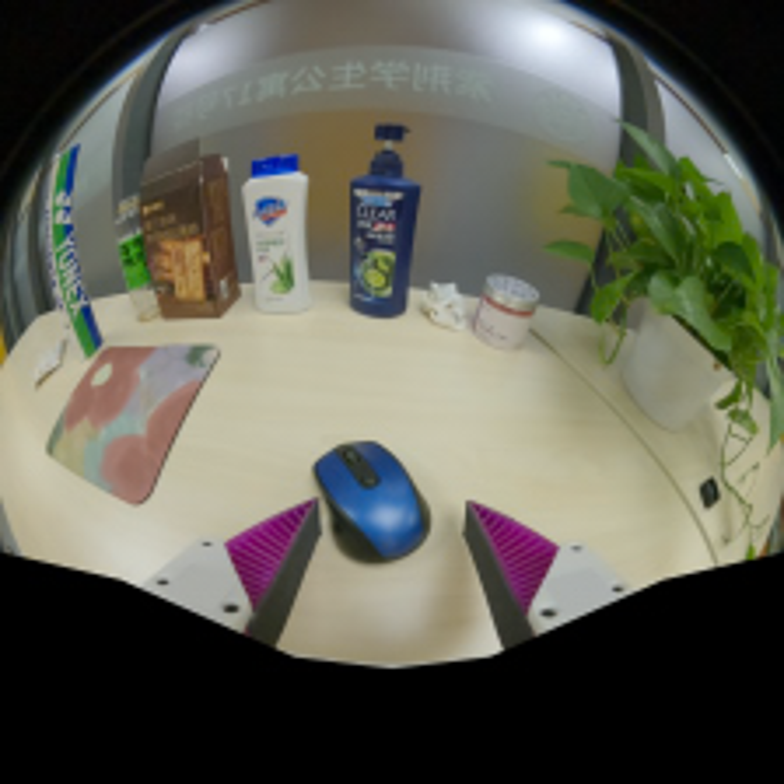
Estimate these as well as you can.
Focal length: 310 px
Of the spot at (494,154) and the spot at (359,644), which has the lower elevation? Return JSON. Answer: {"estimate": "spot at (359,644)"}
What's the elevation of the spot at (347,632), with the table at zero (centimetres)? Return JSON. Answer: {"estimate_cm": 0.0}
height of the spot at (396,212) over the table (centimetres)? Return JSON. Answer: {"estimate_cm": 13.6}
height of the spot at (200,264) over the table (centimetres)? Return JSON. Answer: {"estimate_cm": 8.2}
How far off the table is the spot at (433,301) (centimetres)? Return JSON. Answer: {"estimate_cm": 2.5}
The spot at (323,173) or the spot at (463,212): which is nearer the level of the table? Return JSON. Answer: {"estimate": "spot at (463,212)"}
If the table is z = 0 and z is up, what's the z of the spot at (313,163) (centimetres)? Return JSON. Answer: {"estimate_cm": 18.3}
